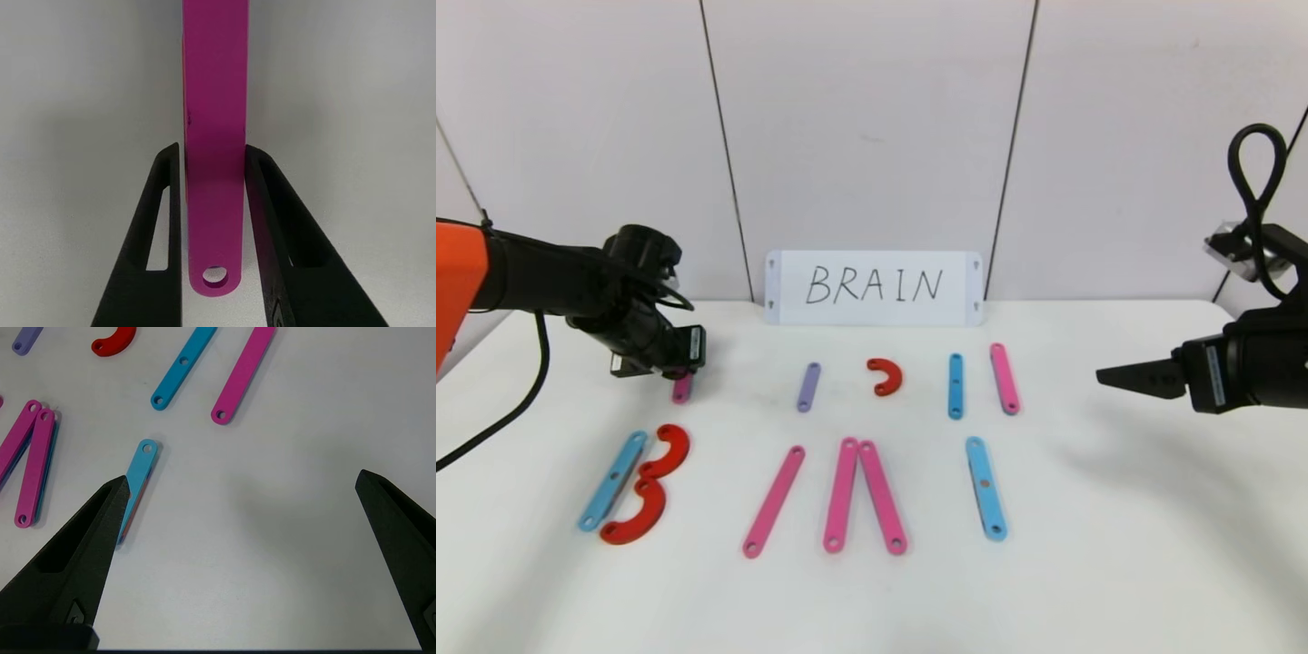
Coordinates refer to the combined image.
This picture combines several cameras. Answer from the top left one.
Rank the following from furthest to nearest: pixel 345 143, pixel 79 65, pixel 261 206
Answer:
pixel 345 143 → pixel 79 65 → pixel 261 206

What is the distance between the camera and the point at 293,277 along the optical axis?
3.00 inches

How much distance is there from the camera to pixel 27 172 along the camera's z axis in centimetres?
12.9

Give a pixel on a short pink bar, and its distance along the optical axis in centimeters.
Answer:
(215,85), 10.8 centimeters

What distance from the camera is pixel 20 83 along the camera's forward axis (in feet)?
0.406

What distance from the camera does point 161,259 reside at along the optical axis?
0.466ft

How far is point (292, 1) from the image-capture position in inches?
5.33

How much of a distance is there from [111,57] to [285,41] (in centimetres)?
6.5

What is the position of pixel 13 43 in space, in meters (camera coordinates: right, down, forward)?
(-0.072, -0.043, 0.121)

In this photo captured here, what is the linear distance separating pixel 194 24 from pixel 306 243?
0.219 feet

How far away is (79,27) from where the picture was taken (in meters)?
0.124

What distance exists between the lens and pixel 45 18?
0.400 feet

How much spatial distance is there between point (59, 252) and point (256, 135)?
9.0 cm

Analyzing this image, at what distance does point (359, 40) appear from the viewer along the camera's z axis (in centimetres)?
14.2

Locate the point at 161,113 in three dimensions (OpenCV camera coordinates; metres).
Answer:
(-0.021, -0.019, 0.134)

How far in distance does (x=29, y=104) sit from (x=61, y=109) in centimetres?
1.2

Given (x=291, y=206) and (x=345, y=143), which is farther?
(x=345, y=143)

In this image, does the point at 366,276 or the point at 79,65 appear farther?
the point at 366,276
